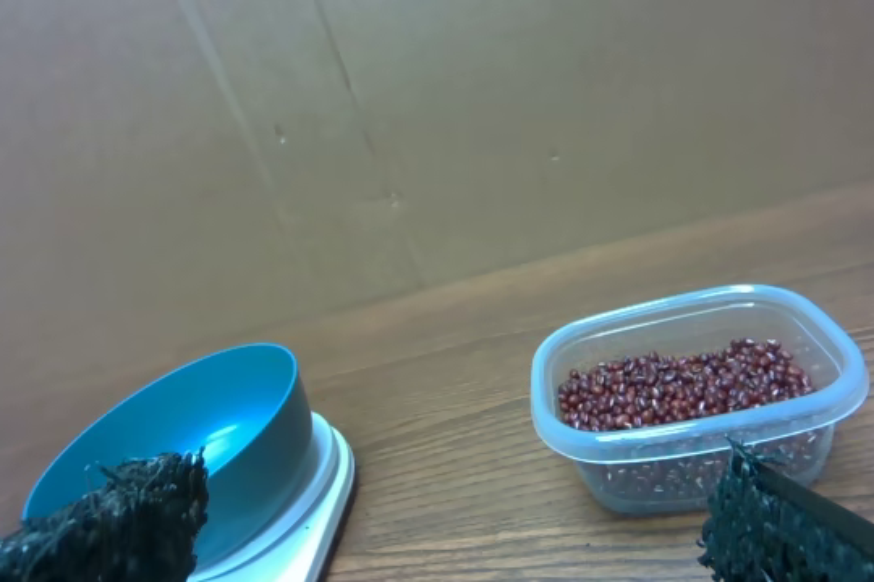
- The white scale at (284, 555) would fall on which page of a book spread, left or right, if the image is printed as-is?
= left
- If this photo were rotated 180 degrees, which side would the round blue bowl at (227, 406) be on, left or right?
= right
- If you read the photo like a line of English text, does the round blue bowl at (227, 406) come before or after the middle?
= before
- The white scale at (284, 555) would end up on which side, left or right, if the picture were turned through 180°?
= right
